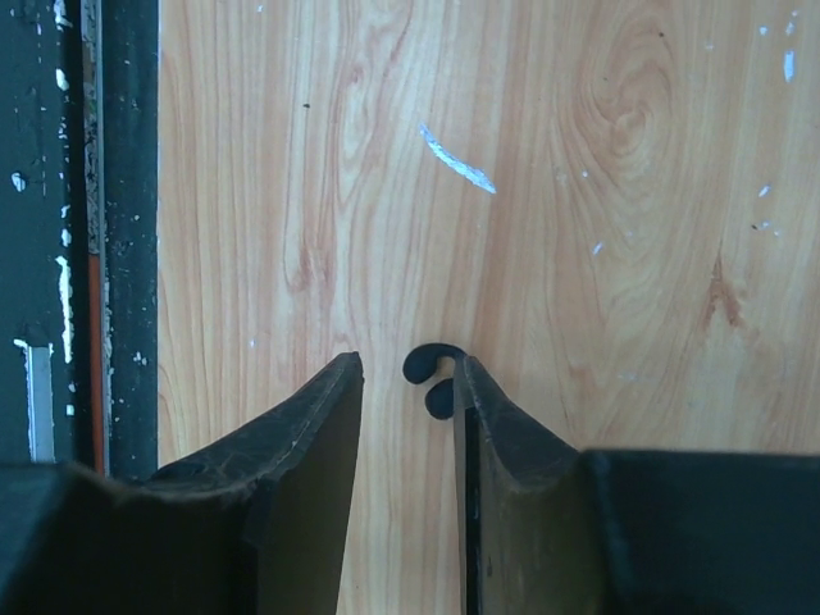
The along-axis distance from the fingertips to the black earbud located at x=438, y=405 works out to 17 millimetres.
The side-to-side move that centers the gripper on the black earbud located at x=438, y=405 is 12 millimetres to the right.
